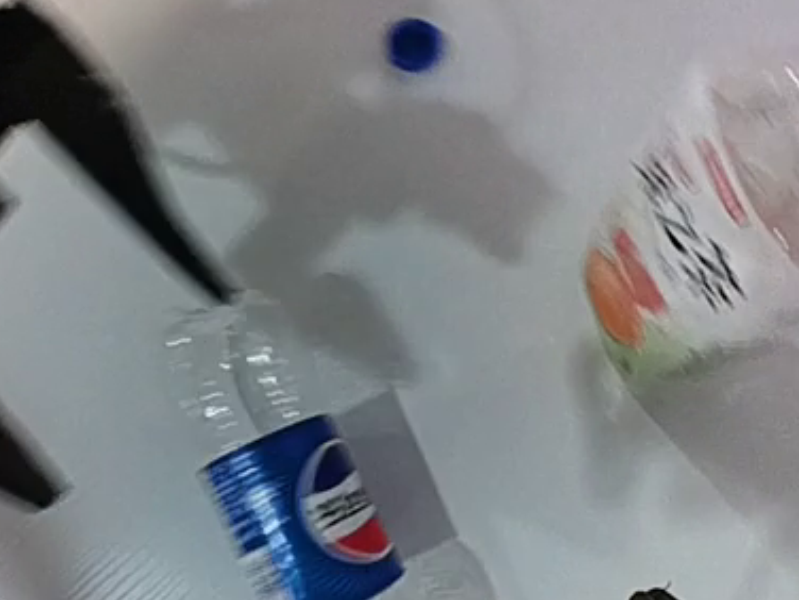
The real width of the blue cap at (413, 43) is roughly 3.5 cm.
